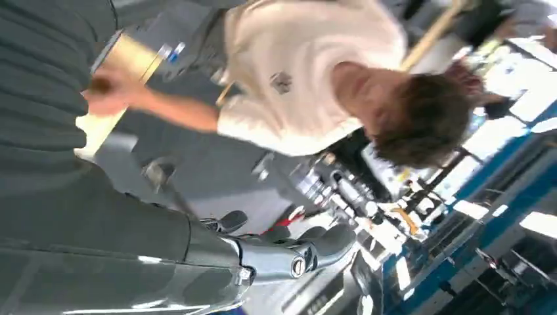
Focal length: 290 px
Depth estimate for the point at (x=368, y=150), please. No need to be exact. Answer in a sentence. That's 6 feet.
